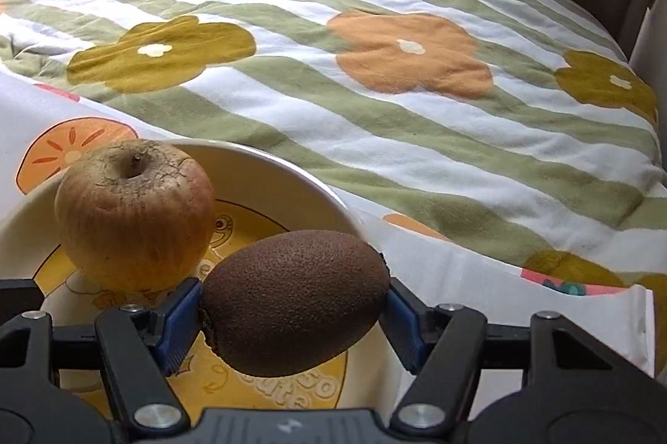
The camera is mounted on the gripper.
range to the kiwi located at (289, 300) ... 0.116 metres
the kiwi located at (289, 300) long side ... 0.056 metres
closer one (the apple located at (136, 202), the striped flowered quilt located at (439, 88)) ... the apple
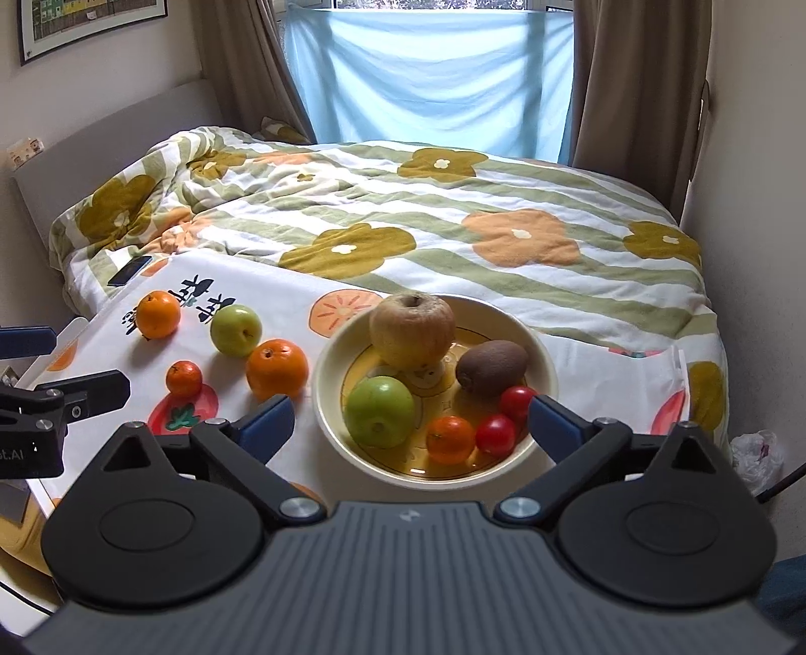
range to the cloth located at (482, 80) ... 1.304 metres
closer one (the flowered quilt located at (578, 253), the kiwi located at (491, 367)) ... the kiwi
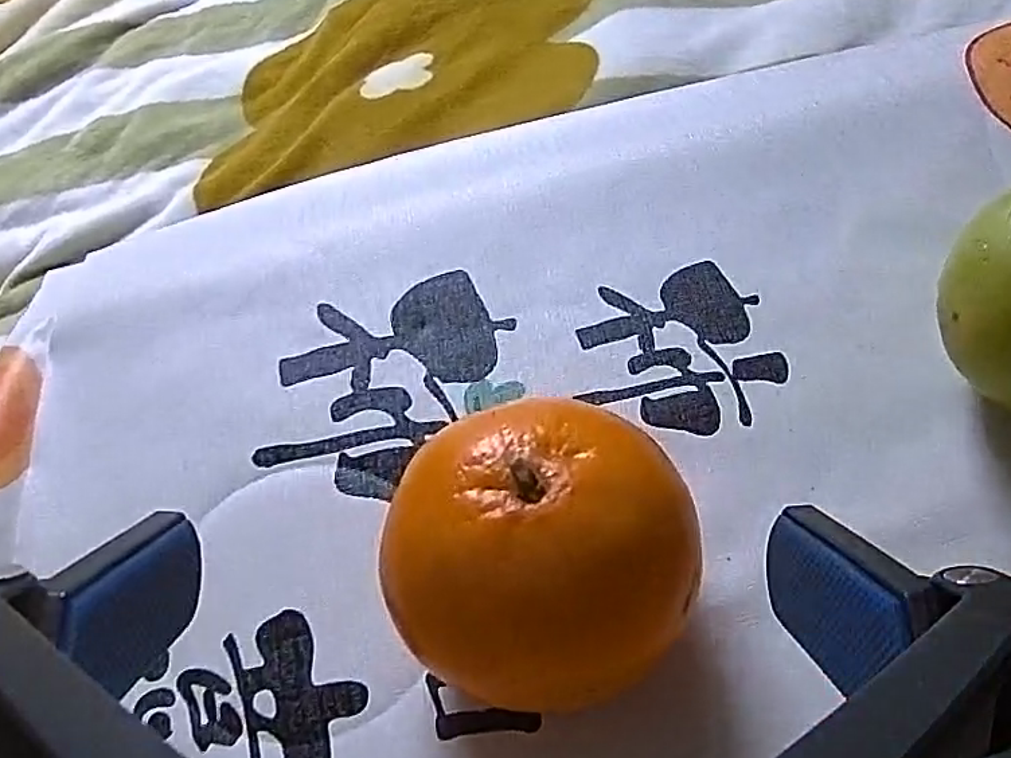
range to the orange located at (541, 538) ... 0.165 metres
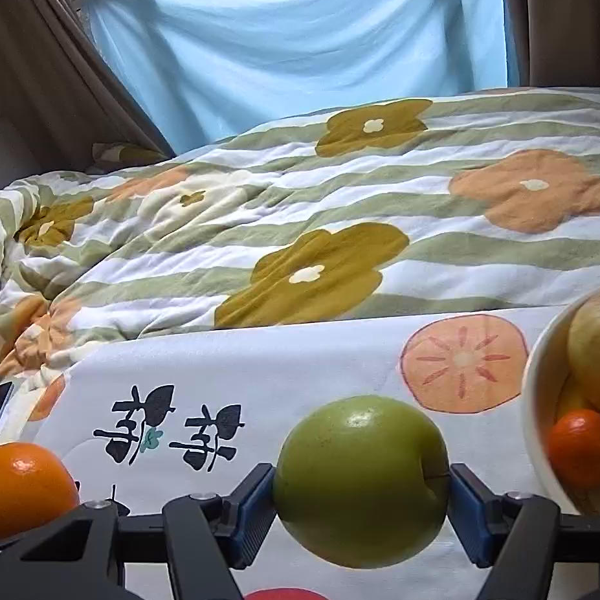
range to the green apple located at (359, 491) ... 0.113 metres
